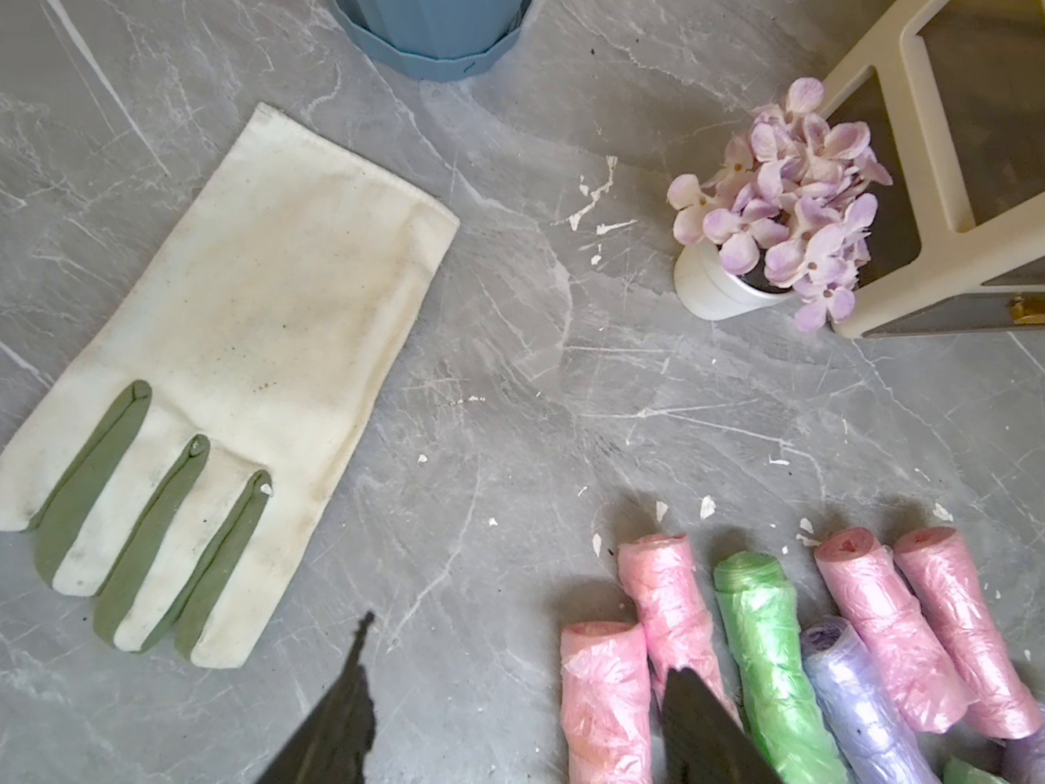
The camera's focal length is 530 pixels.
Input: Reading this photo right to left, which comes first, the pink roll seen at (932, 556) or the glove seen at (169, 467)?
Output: the pink roll
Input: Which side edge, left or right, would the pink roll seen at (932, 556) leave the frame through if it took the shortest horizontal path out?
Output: right
